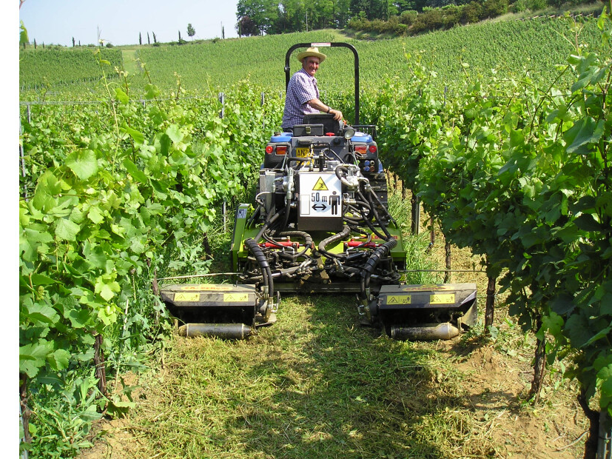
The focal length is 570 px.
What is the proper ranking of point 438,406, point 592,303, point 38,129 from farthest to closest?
1. point 38,129
2. point 438,406
3. point 592,303

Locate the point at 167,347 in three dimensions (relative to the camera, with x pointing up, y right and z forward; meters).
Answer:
(-0.86, -1.01, 4.25)

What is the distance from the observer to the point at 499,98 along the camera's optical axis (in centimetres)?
617

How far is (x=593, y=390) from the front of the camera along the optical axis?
2109 mm

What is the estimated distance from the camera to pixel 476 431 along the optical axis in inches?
128

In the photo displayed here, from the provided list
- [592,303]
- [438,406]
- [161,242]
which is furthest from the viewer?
[161,242]

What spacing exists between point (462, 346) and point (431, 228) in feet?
6.94

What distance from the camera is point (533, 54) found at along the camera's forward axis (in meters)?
29.9

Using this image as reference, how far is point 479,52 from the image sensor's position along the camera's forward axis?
33.5 metres

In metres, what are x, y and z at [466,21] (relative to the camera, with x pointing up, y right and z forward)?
(14.26, 10.99, 38.99)

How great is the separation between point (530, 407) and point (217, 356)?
213 centimetres

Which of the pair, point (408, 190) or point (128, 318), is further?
point (408, 190)

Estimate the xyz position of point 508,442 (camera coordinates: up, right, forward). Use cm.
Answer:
(-119, 113, 318)

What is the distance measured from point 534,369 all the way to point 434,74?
4.88 meters

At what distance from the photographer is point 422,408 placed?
11.6 feet

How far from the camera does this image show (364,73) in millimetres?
33901

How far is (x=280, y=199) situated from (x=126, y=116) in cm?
166

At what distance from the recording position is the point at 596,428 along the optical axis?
2.40 meters

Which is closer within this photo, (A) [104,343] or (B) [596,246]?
(B) [596,246]

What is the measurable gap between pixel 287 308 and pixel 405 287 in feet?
3.82

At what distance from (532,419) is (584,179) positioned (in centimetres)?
179

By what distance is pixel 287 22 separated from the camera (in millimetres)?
18656

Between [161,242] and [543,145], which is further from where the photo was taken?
[161,242]
